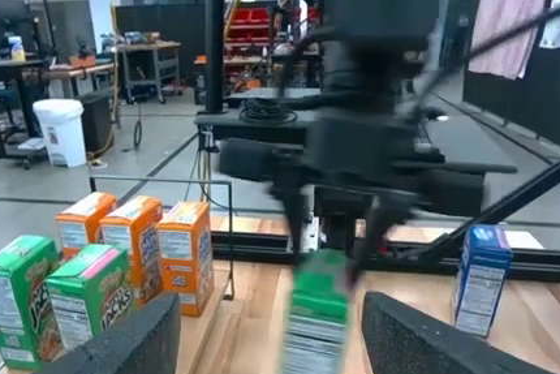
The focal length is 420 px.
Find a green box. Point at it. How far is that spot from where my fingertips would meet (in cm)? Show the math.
Where the fingertips would meet: pixel (273, 309), depth ≈ 11.0 cm
Green box: pixel (90, 288), depth ≈ 36.8 cm
Ahead = object depth − fingertip depth = 36.8 − 11.0 = 25.8 cm
Right of the fingertips ≈ -13.6 cm
Down from the fingertips ≈ 2.7 cm
Distance = √(ahead² + right² + down²) = √(25.8² + (-13.6)² + 2.7²) = 29.3 cm
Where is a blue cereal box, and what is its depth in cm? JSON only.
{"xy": [486, 250], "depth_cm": 49.0}
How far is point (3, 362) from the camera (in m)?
0.47
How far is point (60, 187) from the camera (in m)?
3.66
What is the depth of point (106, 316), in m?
0.40
